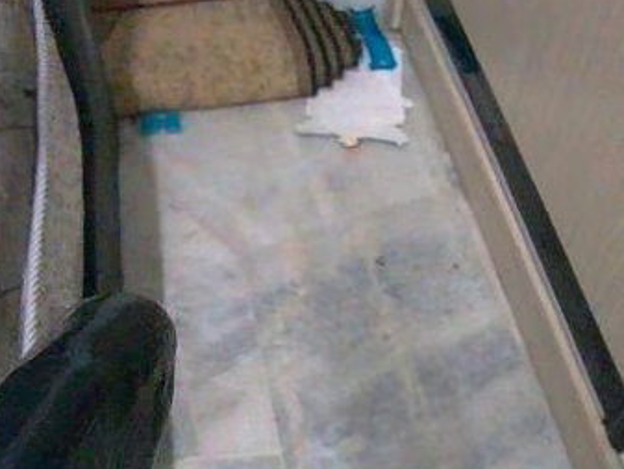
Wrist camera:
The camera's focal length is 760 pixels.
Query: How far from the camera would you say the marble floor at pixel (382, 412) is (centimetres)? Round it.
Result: Close to 82 cm.
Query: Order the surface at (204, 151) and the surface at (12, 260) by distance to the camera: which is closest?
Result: The surface at (12, 260) is closer to the camera.
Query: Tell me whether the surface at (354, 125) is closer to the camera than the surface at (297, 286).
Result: no
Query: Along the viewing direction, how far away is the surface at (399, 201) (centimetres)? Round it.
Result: Looks like 102 cm.
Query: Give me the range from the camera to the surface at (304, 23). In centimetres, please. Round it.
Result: Somewhere near 115 cm.
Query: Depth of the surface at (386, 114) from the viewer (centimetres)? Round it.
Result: Depth: 112 cm.
